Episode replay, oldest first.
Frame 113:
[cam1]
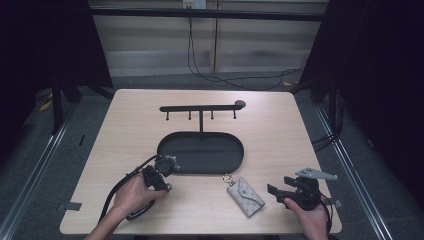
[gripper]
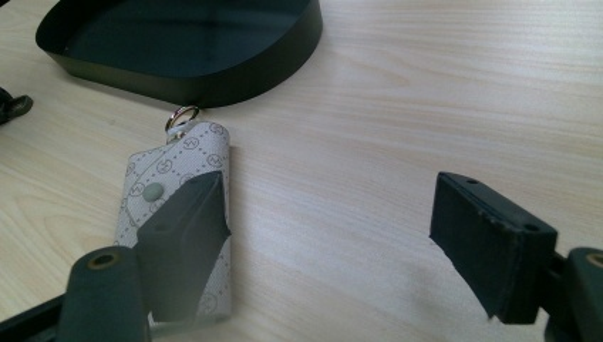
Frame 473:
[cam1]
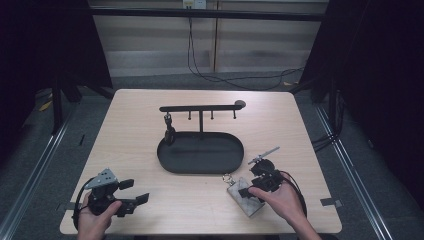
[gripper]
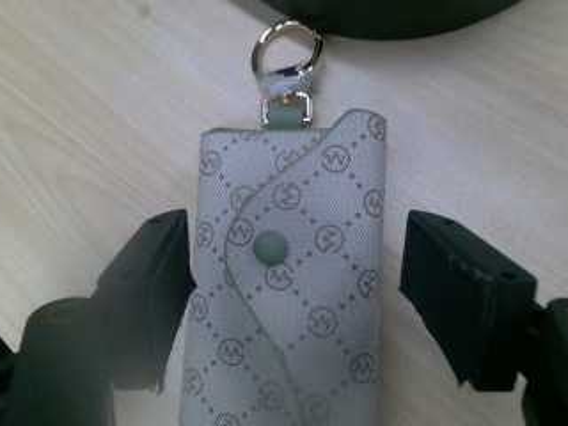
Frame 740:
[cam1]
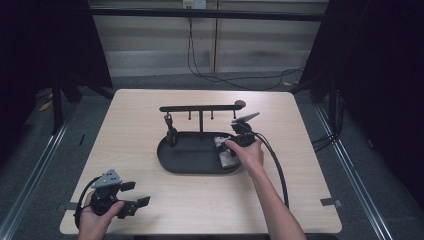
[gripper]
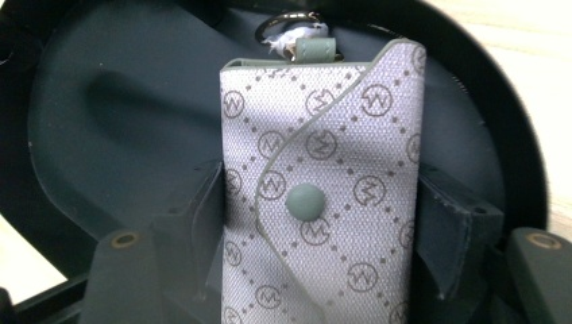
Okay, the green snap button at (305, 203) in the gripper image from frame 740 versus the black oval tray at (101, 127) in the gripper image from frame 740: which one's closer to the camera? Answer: The nearer one is the green snap button.
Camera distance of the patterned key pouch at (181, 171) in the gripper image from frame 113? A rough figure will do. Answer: About 161 millimetres.
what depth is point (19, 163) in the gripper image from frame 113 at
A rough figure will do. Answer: I'd estimate 241 millimetres.
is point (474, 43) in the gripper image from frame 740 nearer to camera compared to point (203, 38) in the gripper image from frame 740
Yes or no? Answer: Yes.
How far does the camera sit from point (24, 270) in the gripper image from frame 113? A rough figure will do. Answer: Roughly 183 millimetres from the viewpoint.
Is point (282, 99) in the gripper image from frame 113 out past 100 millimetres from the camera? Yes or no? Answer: Yes.
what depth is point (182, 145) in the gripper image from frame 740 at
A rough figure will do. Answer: 149 millimetres from the camera.
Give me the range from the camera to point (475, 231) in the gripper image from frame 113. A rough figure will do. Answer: About 77 millimetres.
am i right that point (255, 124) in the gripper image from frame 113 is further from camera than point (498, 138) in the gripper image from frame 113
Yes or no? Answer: Yes.
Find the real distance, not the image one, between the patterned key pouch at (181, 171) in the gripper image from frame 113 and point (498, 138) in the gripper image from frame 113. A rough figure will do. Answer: I'd say 166 millimetres.
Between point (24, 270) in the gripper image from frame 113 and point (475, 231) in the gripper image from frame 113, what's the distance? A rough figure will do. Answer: They're about 238 millimetres apart.
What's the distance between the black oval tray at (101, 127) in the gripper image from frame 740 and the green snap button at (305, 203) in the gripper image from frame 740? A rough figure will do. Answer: Just about 156 millimetres.
